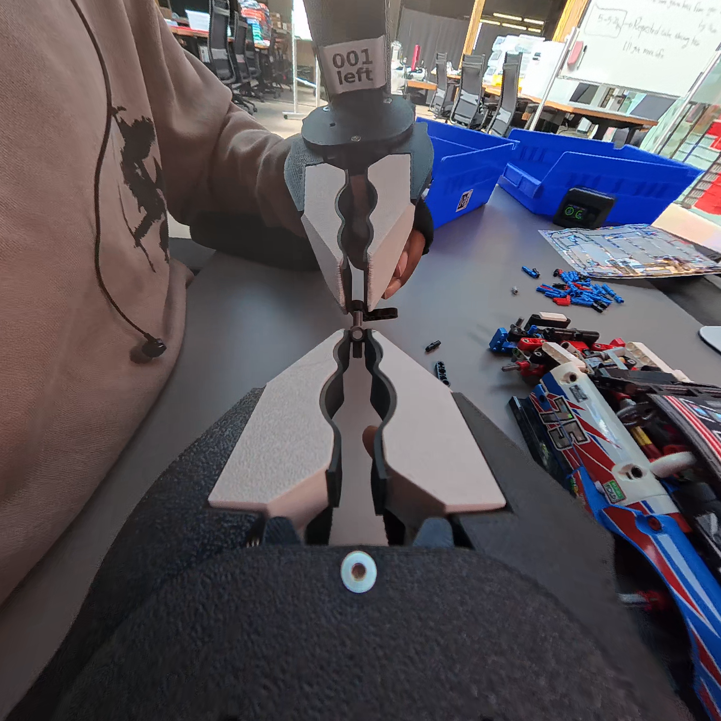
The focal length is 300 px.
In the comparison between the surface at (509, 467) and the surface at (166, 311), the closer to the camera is the surface at (509, 467).
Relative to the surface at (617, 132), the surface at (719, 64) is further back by 44.9 cm.
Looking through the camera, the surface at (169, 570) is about 5.3 cm away.
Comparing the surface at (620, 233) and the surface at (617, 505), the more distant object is the surface at (620, 233).
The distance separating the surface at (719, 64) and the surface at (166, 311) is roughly 602.7 cm.
